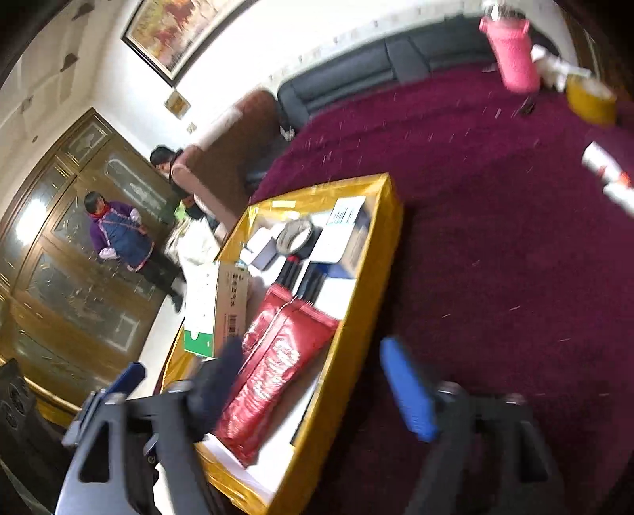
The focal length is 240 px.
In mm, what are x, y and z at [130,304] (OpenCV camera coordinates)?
(-2203, 376, 2318)

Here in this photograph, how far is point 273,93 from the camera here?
1.489 m

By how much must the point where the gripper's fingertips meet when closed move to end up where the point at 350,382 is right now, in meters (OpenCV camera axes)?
(0.024, 0.037, 0.022)

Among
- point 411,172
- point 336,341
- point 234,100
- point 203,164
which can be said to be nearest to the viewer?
point 336,341

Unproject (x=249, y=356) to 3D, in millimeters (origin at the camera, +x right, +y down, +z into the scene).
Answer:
(-54, 70, 192)

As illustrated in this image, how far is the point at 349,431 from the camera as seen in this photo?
0.145 metres

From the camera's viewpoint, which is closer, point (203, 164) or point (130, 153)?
point (203, 164)

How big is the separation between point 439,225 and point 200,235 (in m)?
1.733

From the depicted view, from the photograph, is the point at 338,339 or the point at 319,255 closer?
the point at 338,339

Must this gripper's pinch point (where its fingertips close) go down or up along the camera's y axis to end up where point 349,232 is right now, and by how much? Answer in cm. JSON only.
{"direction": "up", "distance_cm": 7.1}

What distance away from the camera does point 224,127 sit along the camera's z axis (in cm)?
121.2

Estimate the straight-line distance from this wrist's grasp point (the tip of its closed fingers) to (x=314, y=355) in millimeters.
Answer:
55

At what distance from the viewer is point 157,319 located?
2.531 metres

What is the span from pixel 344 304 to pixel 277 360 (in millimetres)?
74

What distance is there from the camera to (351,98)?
113.3cm

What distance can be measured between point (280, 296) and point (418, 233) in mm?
139

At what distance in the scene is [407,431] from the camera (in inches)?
4.90

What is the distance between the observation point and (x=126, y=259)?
1.792 metres

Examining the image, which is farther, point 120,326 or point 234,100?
point 120,326

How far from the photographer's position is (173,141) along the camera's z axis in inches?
86.19

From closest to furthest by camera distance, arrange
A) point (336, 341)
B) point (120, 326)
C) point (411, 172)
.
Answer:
point (336, 341), point (411, 172), point (120, 326)

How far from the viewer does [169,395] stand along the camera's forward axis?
0.070m

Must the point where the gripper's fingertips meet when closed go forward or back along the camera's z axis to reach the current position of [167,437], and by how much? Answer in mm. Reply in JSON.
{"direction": "back", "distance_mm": 78}

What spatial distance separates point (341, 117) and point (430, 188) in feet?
1.223

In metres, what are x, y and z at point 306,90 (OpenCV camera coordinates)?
(-0.042, -1.143, 1.205)

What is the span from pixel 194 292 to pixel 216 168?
1230 millimetres

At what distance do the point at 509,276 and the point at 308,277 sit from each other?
17.8 centimetres
